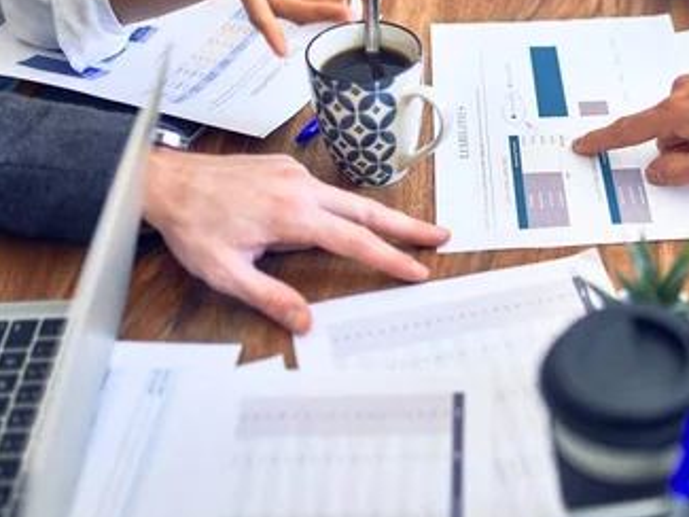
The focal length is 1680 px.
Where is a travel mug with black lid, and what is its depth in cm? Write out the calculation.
Location: (624, 401)
Edge pixels: (588, 505), (654, 308)
Size in pixels = √((654 - 588)² + (505 - 308)²) = 208 px
Real size ≈ 10.0 cm
Distance = focal length · real size / size in pixels = 1680 · 10.0 / 208 = 80.8 cm
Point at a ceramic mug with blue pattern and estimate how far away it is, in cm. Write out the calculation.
Location: (374, 107)
Edge pixels: (352, 24), (391, 183)
Size in pixels = √((391 - 352)² + (183 - 24)²) = 164 px
Real size ≈ 10.3 cm
Distance = focal length · real size / size in pixels = 1680 · 10.3 / 164 = 105.5 cm
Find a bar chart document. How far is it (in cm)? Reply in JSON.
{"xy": [541, 128], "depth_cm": 115.2}
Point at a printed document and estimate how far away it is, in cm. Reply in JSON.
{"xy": [287, 513], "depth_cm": 89.1}
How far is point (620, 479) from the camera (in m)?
0.821
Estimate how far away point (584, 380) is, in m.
0.802
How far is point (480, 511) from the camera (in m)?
0.892
